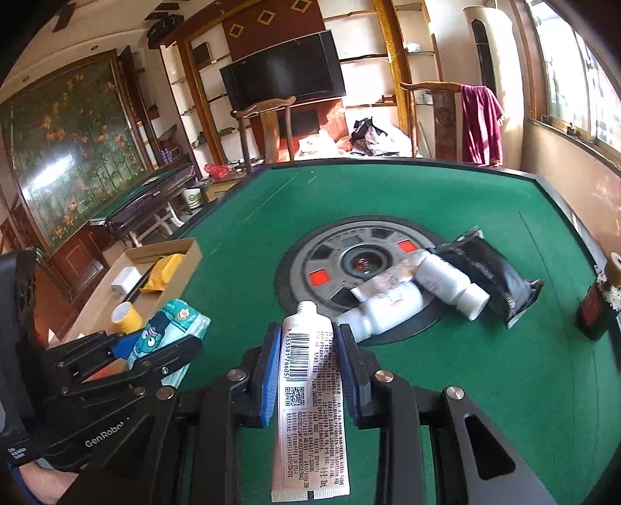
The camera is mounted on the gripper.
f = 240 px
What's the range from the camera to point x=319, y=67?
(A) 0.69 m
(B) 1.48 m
B
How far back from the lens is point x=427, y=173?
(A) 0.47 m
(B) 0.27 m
A
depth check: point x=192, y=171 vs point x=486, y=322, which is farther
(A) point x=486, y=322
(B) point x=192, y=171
B
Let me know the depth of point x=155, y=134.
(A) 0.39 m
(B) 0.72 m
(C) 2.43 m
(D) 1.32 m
C
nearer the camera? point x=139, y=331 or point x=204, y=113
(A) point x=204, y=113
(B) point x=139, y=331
B
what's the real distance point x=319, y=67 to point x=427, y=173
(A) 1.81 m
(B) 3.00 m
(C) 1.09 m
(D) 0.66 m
A
